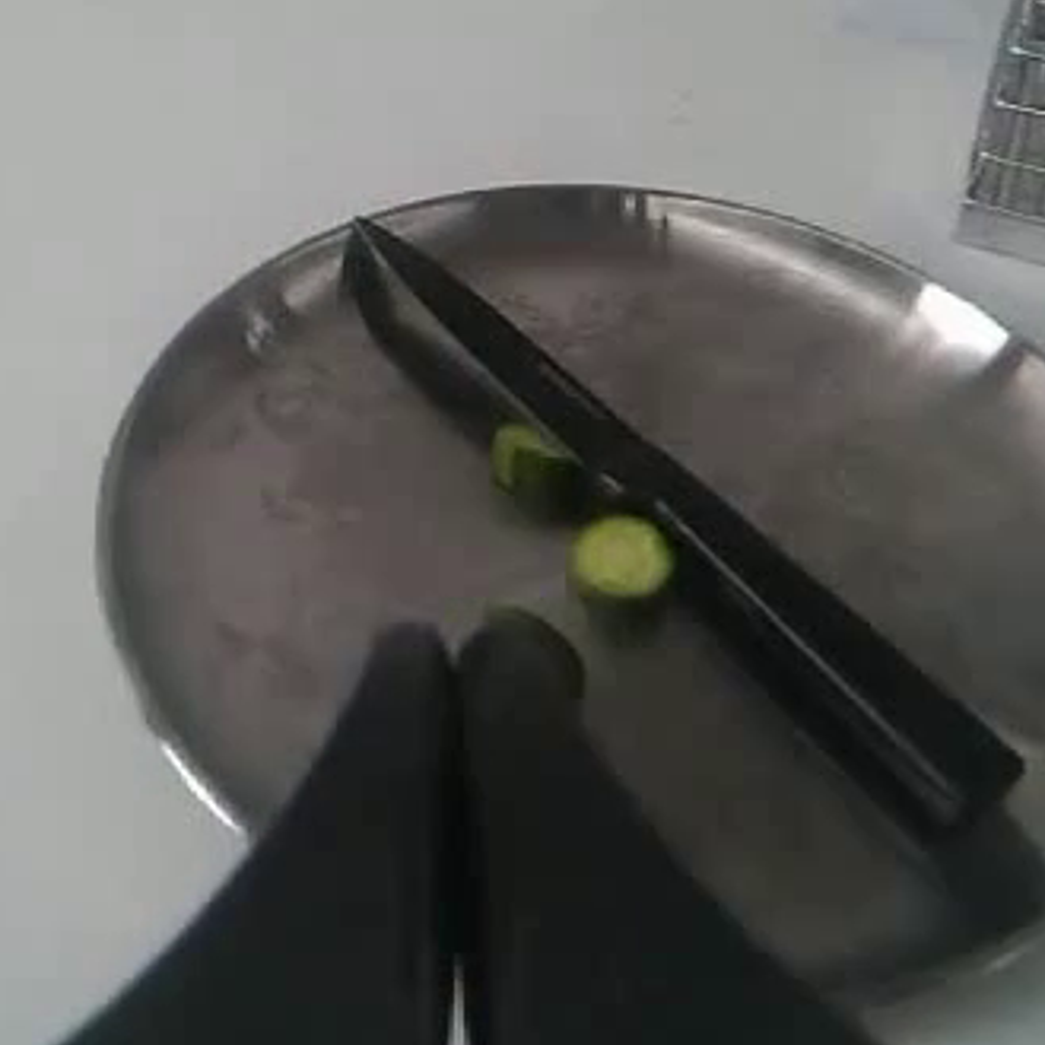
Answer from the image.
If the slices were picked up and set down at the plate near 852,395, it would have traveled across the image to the right.
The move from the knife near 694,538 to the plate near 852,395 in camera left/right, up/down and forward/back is 2.1 in right, 1.2 in up and 2.4 in forward.
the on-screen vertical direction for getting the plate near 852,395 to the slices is down
